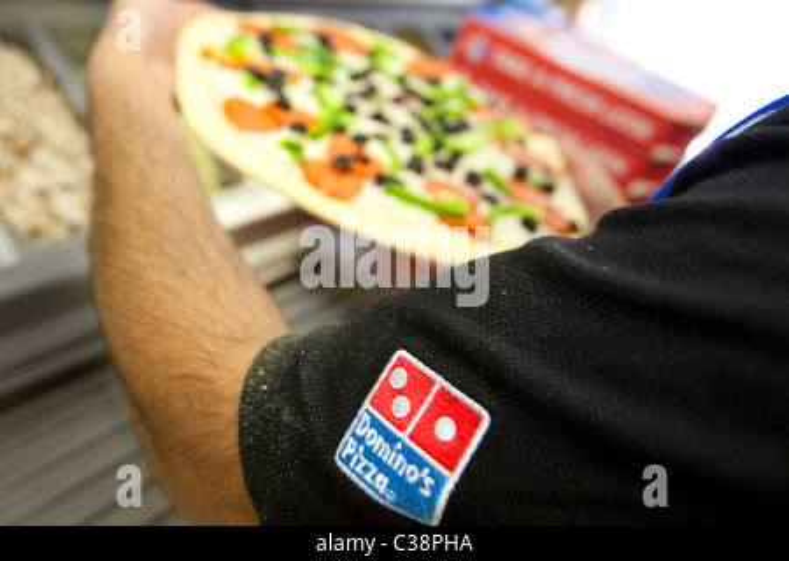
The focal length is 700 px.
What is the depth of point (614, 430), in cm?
25.8
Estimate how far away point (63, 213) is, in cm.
54.8
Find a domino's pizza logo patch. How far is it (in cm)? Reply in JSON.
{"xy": [412, 439], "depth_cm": 28.6}
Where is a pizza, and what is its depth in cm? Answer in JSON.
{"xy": [370, 130], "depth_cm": 58.8}
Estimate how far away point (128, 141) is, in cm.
43.7
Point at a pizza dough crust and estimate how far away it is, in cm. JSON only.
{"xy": [291, 176], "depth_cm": 49.2}
